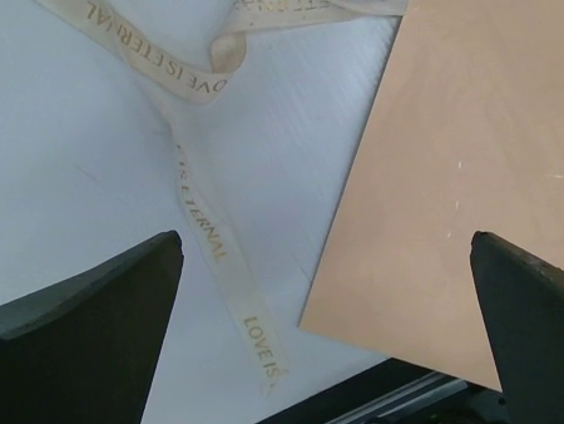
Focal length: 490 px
Tell me how far into the scene the spot at (326, 414) sits, measured from the camera. [inches] Round it. Roughly 15 inches.
Please verify whether the lens is less than 6.7 inches from the spot at (176, 18). no
What's the distance from my viewpoint to the ribbon at (196, 78)? [inches] Round it. The ribbon at (196, 78) sits about 12 inches away.
